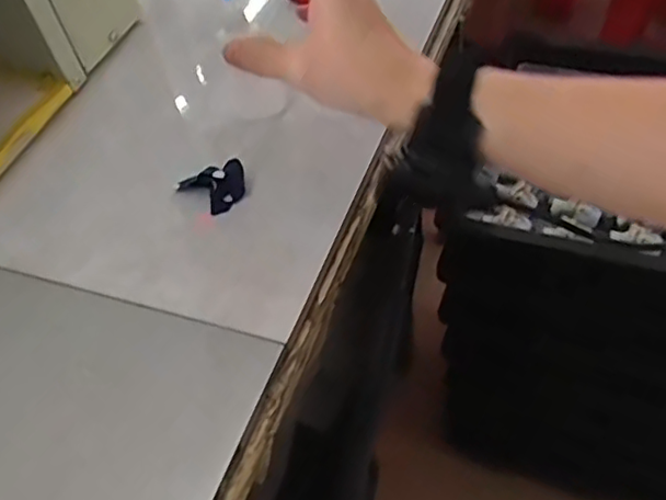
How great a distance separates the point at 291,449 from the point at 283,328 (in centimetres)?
28.4

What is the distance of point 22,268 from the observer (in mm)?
431

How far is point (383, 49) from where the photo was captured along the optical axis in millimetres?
363

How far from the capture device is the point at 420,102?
359 mm

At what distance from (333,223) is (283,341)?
0.088 m

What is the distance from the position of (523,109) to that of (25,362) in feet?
0.991

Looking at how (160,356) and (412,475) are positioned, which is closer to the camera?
(160,356)

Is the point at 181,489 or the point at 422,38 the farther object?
the point at 422,38

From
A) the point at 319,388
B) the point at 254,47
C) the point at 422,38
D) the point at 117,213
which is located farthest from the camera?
the point at 319,388

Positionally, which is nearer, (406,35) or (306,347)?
(306,347)

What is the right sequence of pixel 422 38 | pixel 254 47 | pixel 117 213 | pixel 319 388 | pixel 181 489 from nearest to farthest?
pixel 181 489 → pixel 254 47 → pixel 117 213 → pixel 422 38 → pixel 319 388

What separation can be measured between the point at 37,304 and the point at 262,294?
0.441ft

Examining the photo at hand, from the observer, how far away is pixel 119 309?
0.404m

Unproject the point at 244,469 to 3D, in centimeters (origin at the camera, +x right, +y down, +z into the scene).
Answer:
(-4.4, 11.0, 34.5)

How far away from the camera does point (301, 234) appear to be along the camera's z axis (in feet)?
1.396

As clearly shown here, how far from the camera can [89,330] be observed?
0.395 metres

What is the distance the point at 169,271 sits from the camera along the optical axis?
42.0cm

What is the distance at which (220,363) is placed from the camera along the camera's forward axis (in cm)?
37.5

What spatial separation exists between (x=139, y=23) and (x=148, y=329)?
1.058 feet

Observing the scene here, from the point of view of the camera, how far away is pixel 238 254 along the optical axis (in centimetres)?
41.9

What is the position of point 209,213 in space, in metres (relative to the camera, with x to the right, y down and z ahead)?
(-0.079, -0.023, 0.441)

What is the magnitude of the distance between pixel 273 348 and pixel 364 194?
0.123 metres

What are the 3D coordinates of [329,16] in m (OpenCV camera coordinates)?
(-0.002, -0.123, 0.366)
